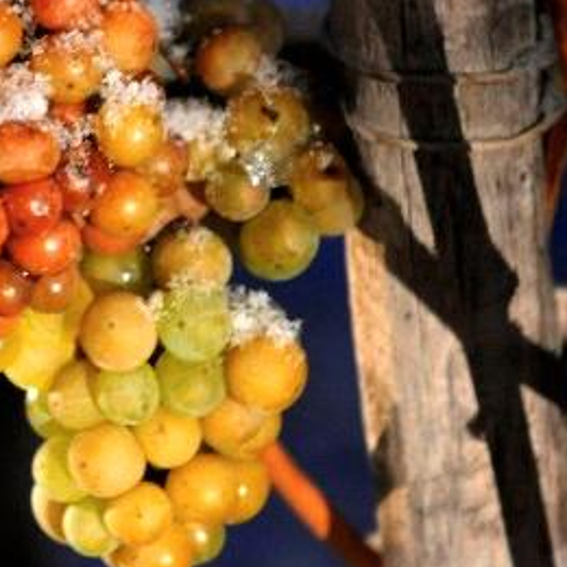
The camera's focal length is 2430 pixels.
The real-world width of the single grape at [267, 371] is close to 0.014 meters.
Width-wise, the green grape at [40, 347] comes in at 0.014 meters.
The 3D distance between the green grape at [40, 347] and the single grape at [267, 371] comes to 0.040 meters.
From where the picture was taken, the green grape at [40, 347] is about 0.423 meters away.
